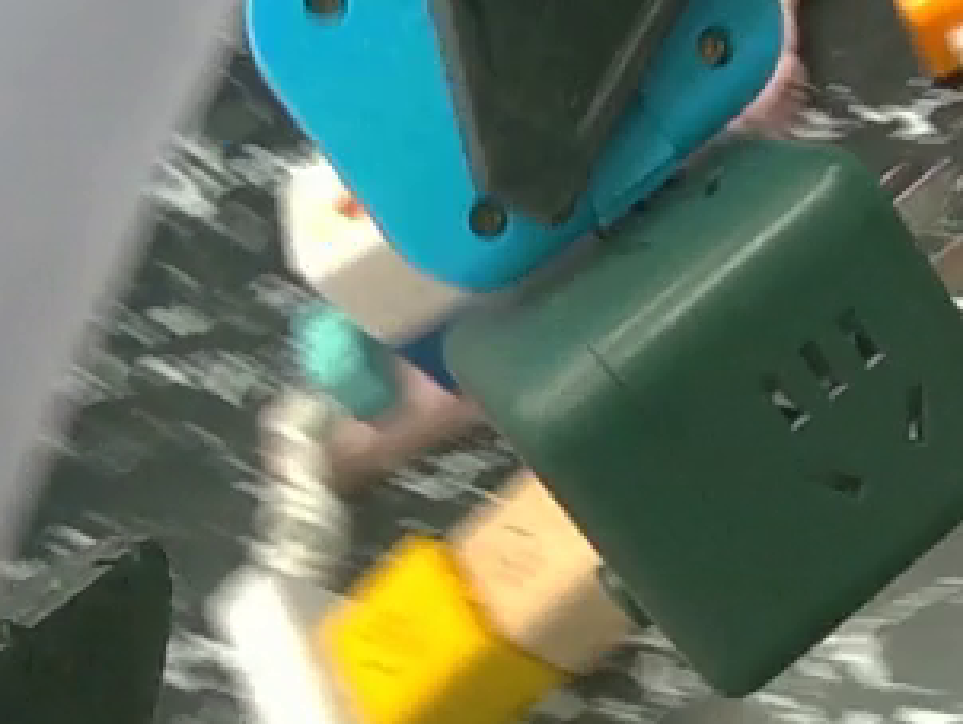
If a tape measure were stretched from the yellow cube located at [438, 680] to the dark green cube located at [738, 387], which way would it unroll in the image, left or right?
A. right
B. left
A
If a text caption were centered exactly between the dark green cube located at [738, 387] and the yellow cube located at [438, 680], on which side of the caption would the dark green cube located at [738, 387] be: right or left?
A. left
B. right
B
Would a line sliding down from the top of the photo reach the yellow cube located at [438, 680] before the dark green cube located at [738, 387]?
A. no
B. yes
A
